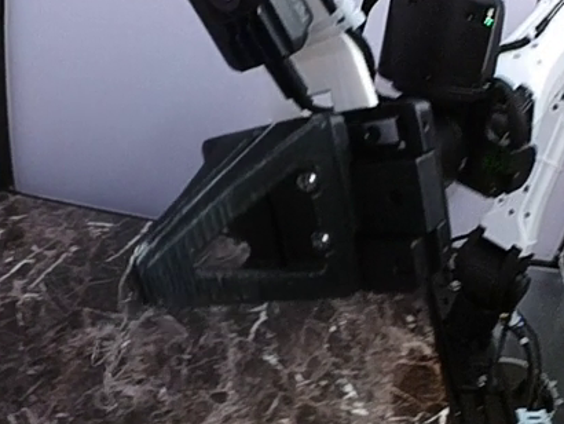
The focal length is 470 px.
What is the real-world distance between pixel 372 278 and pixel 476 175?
0.131 meters

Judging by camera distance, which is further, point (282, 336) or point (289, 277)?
point (282, 336)

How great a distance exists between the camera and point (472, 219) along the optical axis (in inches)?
28.41

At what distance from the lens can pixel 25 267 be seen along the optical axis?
1.795ft

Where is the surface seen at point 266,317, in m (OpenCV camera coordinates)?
(-0.018, 0.125, 0.553)

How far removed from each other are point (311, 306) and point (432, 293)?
0.178 metres

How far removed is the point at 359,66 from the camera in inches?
6.94

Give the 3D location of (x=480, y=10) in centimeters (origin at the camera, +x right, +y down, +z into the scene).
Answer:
(9.3, -9.3, 19.3)

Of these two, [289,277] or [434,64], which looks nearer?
[289,277]

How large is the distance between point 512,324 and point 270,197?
0.520m

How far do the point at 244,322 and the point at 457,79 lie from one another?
401 mm

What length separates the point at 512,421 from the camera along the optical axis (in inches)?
17.44

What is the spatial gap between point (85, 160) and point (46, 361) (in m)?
0.411

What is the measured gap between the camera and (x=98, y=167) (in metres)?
0.752

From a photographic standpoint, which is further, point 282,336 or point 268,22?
point 282,336

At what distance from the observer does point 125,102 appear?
692 mm

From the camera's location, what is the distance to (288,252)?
17.0cm

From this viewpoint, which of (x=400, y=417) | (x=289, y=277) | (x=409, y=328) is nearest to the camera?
(x=289, y=277)

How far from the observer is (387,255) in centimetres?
16.5

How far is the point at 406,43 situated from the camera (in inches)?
8.41

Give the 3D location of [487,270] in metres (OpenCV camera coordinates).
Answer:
(0.223, 0.064, 0.478)

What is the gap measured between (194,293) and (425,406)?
411mm

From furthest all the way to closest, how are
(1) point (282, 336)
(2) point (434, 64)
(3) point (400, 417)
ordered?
(1) point (282, 336) → (3) point (400, 417) → (2) point (434, 64)
